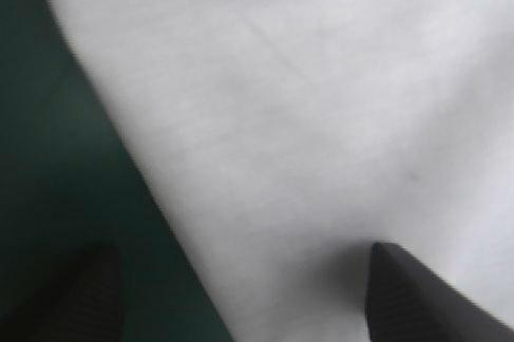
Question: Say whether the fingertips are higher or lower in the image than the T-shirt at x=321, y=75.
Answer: lower

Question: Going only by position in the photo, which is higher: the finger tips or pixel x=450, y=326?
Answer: the finger tips

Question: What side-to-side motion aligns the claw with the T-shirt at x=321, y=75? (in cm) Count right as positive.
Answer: +1.8

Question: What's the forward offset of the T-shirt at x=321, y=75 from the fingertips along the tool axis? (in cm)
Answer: 1.2

